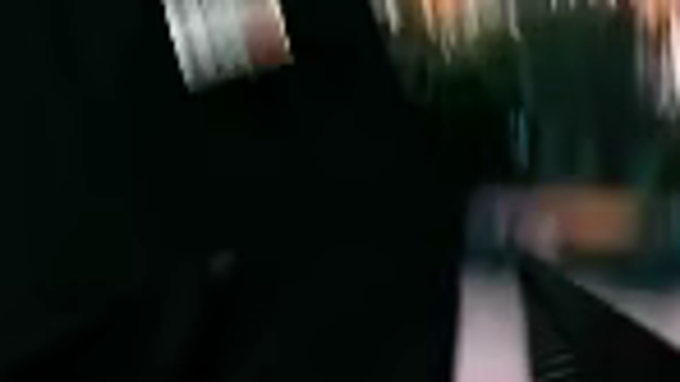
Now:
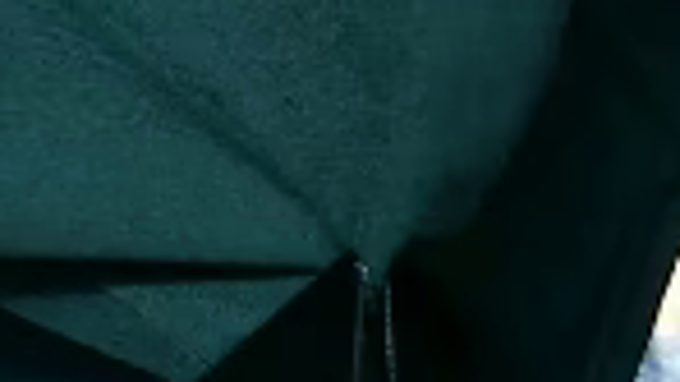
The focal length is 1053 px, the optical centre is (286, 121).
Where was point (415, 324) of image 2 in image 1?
on the gripper
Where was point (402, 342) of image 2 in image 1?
on the gripper
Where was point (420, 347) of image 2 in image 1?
on the gripper
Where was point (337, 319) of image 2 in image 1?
on the gripper
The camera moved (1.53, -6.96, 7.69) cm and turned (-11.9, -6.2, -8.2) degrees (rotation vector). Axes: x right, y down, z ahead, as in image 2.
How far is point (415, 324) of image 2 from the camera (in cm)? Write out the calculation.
Same point in image 1: it moves with the camera, so can't triangulate
Depth ≈ 13.5 cm
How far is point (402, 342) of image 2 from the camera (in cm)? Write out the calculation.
Same point in image 1: it moves with the camera, so can't triangulate
Depth ≈ 13.3 cm
